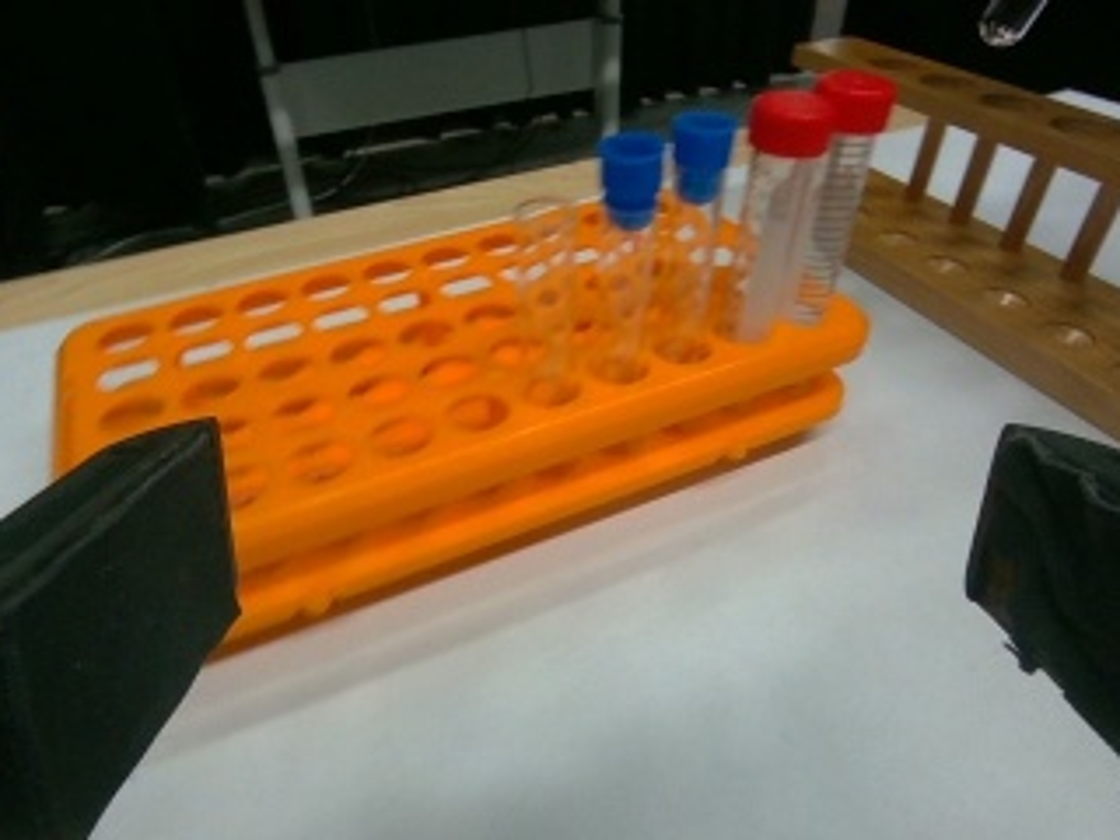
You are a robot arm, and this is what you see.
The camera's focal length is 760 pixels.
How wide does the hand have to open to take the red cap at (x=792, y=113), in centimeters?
1.9 centimeters
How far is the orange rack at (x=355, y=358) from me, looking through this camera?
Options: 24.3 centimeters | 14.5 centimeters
24.3 centimeters
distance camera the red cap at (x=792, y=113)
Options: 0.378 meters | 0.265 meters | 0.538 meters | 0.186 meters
0.186 meters
